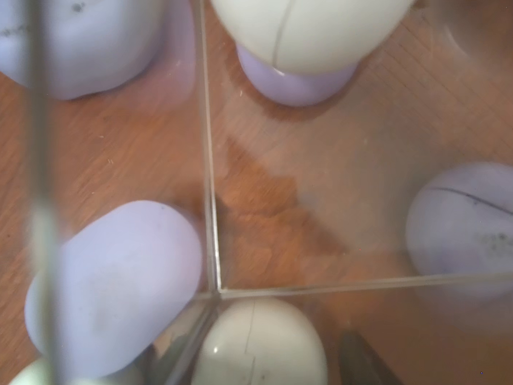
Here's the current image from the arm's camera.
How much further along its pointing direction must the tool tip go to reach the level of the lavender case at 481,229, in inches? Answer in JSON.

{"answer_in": 0.5}

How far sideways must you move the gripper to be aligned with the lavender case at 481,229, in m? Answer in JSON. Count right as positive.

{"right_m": 0.075}

